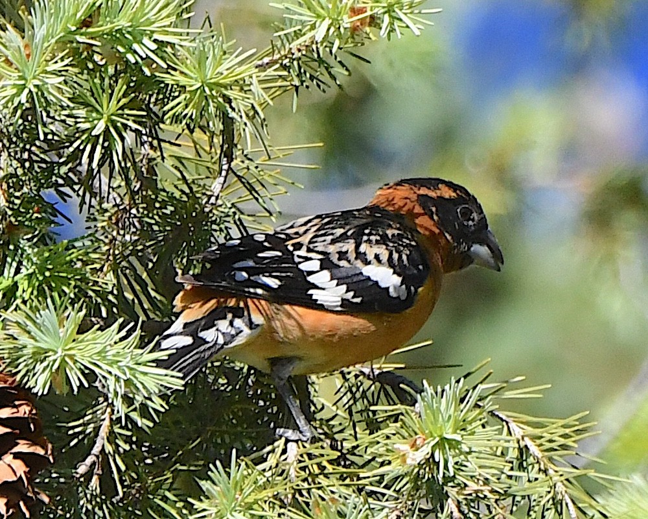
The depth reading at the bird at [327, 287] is 58.8 centimetres.
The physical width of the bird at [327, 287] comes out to 6.7 centimetres.
